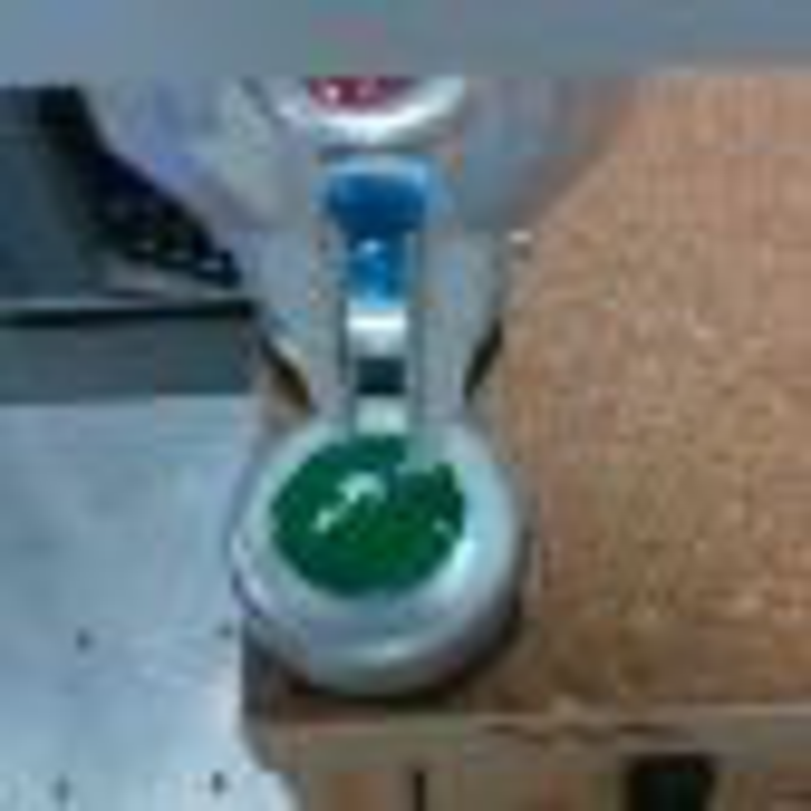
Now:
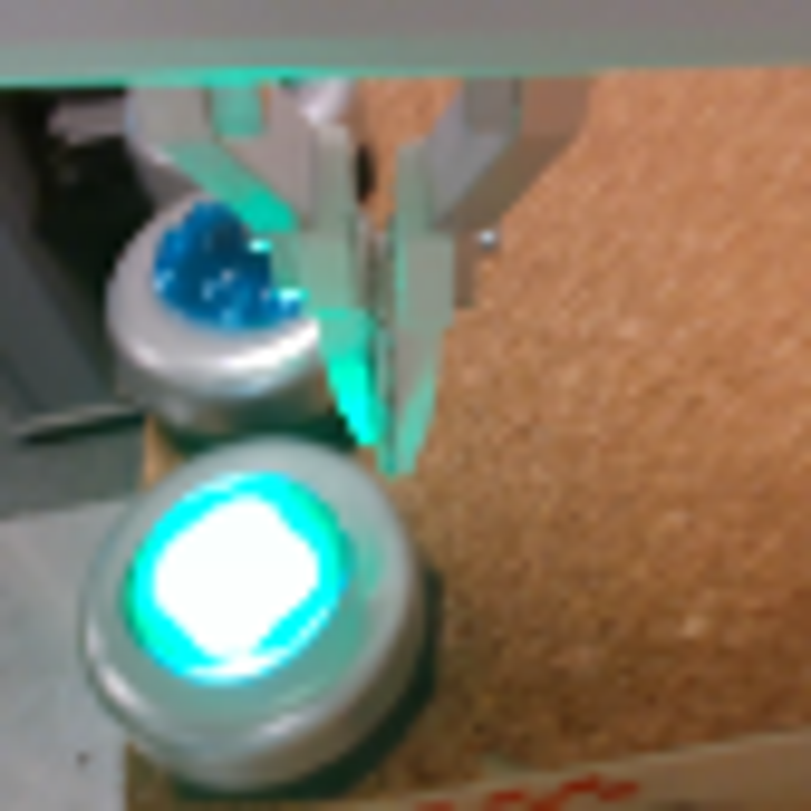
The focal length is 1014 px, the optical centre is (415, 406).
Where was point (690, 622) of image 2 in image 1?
[744, 599]
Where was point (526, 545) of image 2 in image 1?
[603, 515]
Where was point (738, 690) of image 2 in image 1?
[782, 660]
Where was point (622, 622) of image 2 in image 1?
[685, 592]
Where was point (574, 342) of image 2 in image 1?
[654, 339]
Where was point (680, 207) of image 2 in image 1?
[756, 227]
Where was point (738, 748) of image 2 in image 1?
[776, 709]
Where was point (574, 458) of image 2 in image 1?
[649, 443]
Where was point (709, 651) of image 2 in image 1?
[760, 625]
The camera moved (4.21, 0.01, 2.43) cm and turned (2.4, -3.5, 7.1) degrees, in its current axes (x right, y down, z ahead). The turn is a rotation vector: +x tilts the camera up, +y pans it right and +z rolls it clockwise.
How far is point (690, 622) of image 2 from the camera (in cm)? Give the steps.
Same point in image 1: (744, 599)
Lens distortion: small
Corrected for the turn = (744, 599) rotated by (-2.4, 3.5, -7.1) degrees = (842, 601)
Shift in x = 842 - 690 = 152 px
Pixels from centre = 842 - 415 = 427 px
Depth = (focal length * move right - pixels from centre * move ahead) / shift = (1014 * 4.21 - 427 * 2.43) / 152 = (4268.94 - 1037.61) / 152 = 3231.33 / 152 = 21.3 cm
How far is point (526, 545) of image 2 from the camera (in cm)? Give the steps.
Same point in image 1: (603, 515)
Lens distortion: small
Corrected for the turn = (603, 515) rotated by (-2.4, 3.5, -7.1) degrees = (684, 531)
Shift in x = 684 - 526 = 158 px
Pixels from centre = 684 - 415 = 269 px
Depth = (focal length * move right - pixels from centre * move ahead) / shift = (1014 * 4.21 - 269 * 2.43) / 158 = (4268.94 - 653.67) / 158 = 3615.27 / 158 = 22.9 cm
